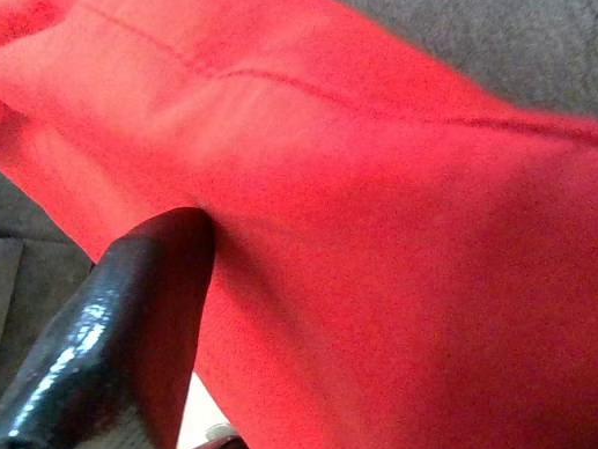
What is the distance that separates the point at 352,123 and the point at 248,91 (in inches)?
0.82

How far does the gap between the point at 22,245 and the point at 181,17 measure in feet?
2.710

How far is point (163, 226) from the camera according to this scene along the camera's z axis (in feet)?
0.236

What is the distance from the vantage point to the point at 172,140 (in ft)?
0.283

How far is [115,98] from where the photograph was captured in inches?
3.76

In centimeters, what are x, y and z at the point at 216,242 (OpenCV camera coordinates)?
(-1.6, 0.4, 9.1)

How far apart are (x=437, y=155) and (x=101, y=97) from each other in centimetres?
7.2

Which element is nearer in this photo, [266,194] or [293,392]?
[266,194]

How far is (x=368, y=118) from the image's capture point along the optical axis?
0.221ft

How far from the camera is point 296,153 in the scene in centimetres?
6.9

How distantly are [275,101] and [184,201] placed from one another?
1.19 inches

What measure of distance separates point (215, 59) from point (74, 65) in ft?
0.133

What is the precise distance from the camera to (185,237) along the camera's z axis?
0.071 m

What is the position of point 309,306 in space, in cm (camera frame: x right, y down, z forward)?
(0.2, 1.4, 8.3)

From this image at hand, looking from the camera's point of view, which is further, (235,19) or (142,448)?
(235,19)

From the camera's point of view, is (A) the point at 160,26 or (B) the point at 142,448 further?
(A) the point at 160,26

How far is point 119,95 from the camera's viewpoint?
9.5 centimetres

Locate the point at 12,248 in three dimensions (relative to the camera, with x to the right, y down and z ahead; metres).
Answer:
(-0.475, 0.040, 0.775)

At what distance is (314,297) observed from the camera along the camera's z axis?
8.0 cm

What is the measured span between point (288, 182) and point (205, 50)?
0.035 metres

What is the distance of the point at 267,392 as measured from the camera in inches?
4.43
